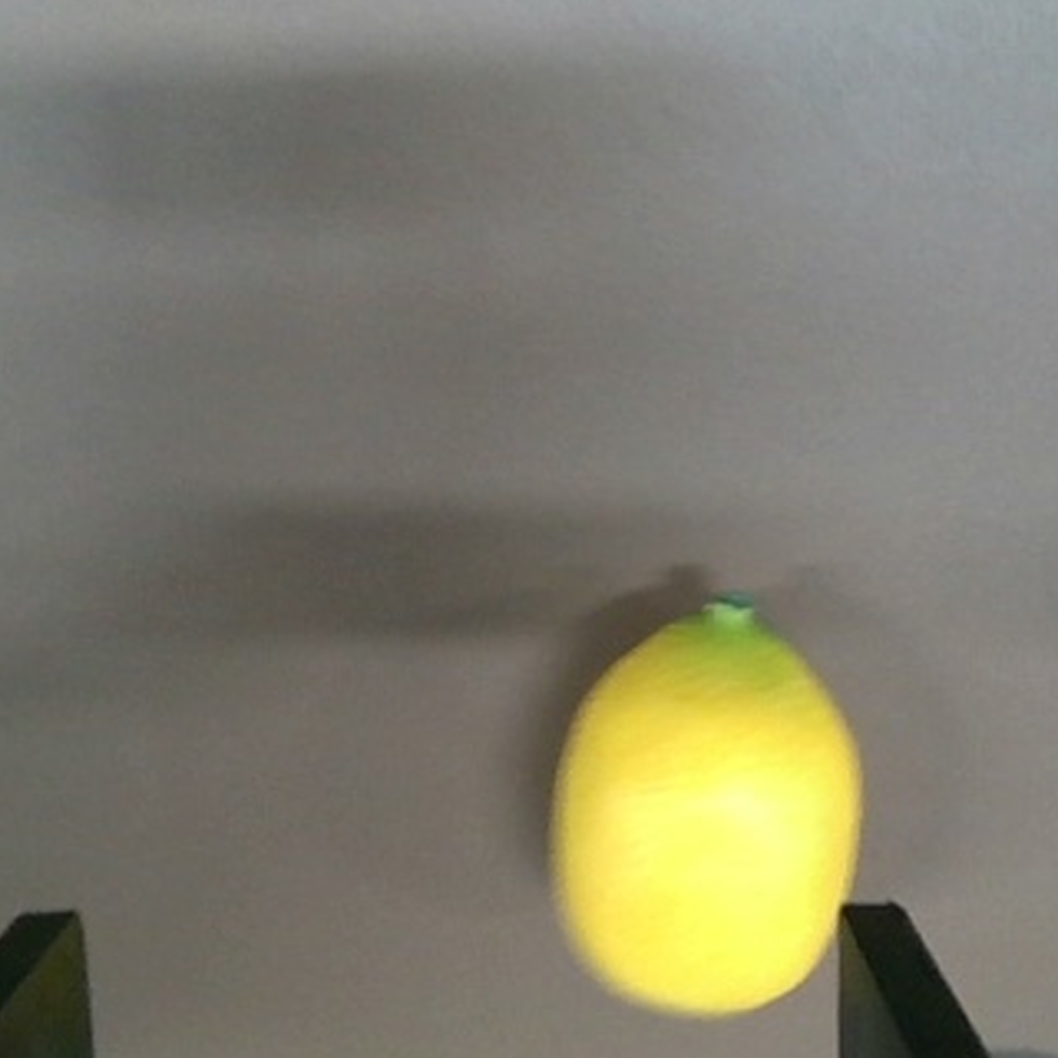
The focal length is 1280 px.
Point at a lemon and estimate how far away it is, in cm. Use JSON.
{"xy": [709, 775], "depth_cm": 23.5}
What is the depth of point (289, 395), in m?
0.27
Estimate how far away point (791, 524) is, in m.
0.27
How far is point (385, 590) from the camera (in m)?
0.28
